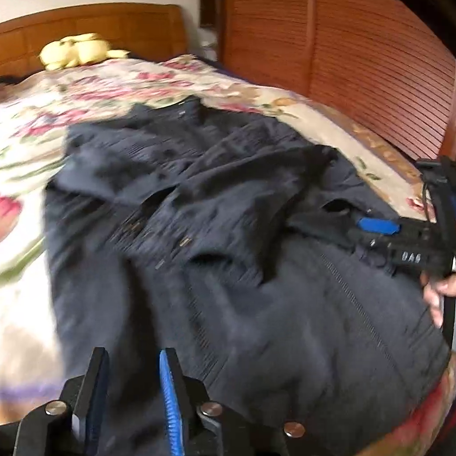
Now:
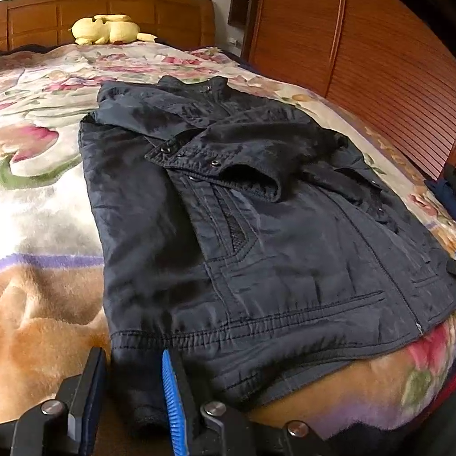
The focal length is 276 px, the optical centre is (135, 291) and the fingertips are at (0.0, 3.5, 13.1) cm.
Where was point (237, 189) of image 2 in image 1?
[213, 272]
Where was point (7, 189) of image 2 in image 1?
out of view
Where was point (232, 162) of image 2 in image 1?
[203, 247]
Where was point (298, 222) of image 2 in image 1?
[278, 318]
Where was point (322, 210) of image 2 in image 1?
[308, 286]
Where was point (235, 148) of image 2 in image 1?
[210, 211]
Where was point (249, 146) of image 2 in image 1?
[225, 206]
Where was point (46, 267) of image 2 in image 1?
[18, 400]
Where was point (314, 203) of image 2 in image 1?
[300, 278]
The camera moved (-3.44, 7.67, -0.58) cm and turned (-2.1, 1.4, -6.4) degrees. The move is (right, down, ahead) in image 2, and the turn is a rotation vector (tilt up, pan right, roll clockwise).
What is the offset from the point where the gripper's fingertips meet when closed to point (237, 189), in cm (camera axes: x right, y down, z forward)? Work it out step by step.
Same point in image 1: (213, 272)
Lens distortion: too large to triangulate
Estimated depth ~ 21.9 cm
Right of the camera ~ 9.0 cm
Down from the camera ~ -9.0 cm
From the fingertips = (right, down, depth) - fingertips = (9.0, -9.0, 21.9) - (0.0, 3.5, 13.1) = (9.0, -12.5, 8.8) cm
If I closed now, would that point be between the fingertips? no
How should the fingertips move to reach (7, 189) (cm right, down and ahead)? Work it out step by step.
Same point in image 1: out of view, so can't triangulate
Estimated depth ~ 24.3 cm
Right of the camera ~ -12.8 cm
Down from the camera ~ -10.3 cm
From the fingertips = (right, down, depth) - fingertips = (-12.8, -10.3, 24.3) - (0.0, 3.5, 13.1) = (-12.8, -13.8, 11.2) cm
If I closed now, would that point be between the fingertips? no
